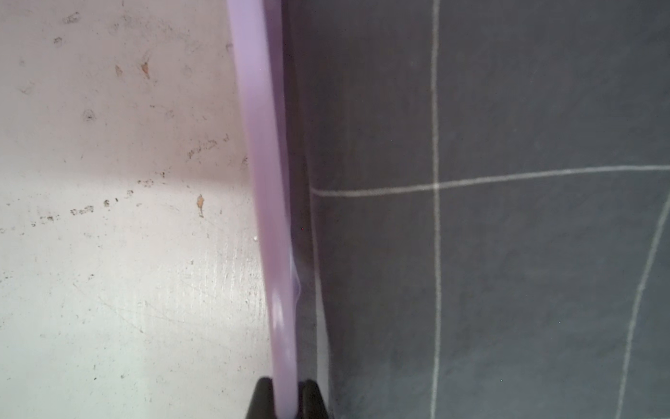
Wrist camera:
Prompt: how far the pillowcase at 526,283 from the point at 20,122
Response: about 213 mm

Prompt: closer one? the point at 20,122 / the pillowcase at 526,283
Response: the pillowcase at 526,283

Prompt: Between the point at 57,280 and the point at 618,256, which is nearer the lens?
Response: the point at 618,256

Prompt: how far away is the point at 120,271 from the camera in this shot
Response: about 155 mm

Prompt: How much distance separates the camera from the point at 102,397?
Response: about 172 mm

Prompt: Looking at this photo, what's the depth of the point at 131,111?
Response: about 138 mm

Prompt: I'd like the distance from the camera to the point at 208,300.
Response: about 167 mm

